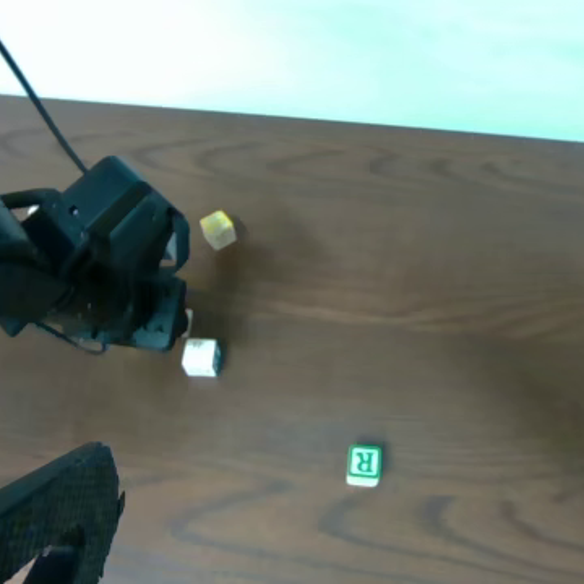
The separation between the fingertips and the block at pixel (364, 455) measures 416 millimeters.
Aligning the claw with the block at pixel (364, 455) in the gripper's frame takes 3 millimeters to the left and 275 millimeters down.
